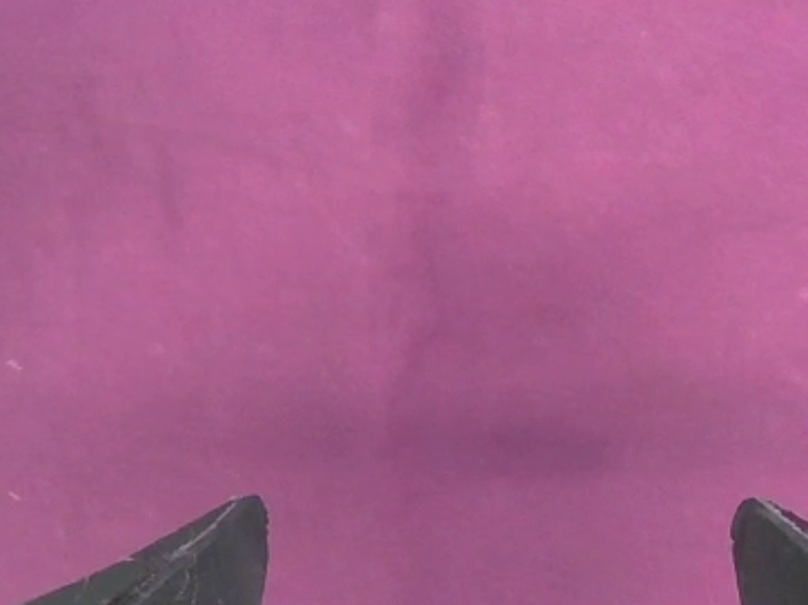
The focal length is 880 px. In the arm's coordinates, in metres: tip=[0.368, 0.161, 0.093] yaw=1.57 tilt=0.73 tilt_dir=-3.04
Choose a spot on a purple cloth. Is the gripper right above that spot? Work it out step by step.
Purple cloth: pixel (506, 219)
Where the gripper would land: (530, 441)
Error right in the image ≈ -0.006 m
Error up in the image ≈ 0.055 m
Image right, in the arm's axes = (cos(yaw), sin(yaw)) = (cos(1.57), sin(1.57)) = (0.001, 1.000)
Image up, in the arm's axes = (-sin(yaw), cos(yaw)) = (-1.000, 0.001)
Move = error right × image right + error up × image up = -0.006 × (0.001, 1.000) + 0.055 × (-1.000, 0.001) = (-0.055, -0.006) m
Target = tip + move = (0.368, 0.161) + (-0.055, -0.006) = (0.313, 0.155) m
Length of the move = √((-0.055)² + (-0.006)²) = 0.055 m
Lined up (within 0.02 m)? 0.055 ≥ 0.02, so no
